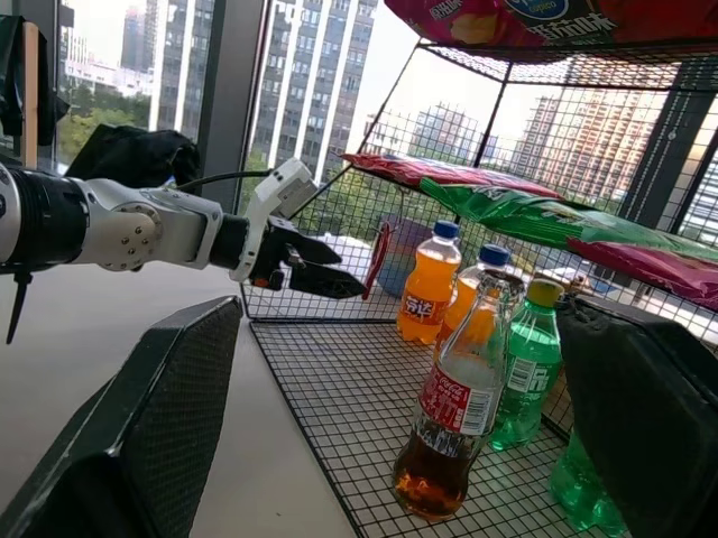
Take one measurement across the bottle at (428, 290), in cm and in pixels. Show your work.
Real size: about 14.8 cm
Endpoints: (416, 339), (446, 220)
Apparent size = sqrt((446 - 416)^2 + (339 - 220)^2) = 123 px
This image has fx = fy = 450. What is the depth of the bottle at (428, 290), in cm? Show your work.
Depth = focal length * real size / apparent size = 450 * 14.8 / 123 = 54.1 cm
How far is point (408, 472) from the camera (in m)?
0.31
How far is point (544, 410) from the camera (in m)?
0.46
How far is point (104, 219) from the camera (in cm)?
30.3
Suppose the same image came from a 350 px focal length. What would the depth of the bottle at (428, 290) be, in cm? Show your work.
Depth = focal length * real size / apparent size = 350 * 14.8 / 123 = 42.1 cm
